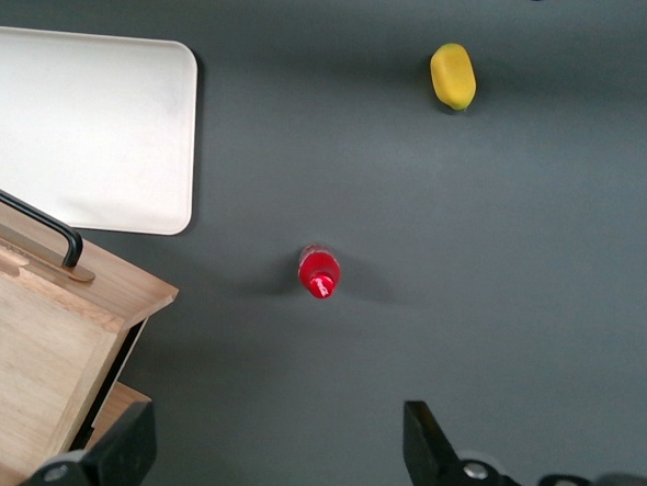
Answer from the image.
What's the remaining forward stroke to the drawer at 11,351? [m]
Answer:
Estimated 0.276 meters.
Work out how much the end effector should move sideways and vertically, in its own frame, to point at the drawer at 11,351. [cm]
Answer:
Shift 29.6 centimeters left and 7.5 centimeters down.
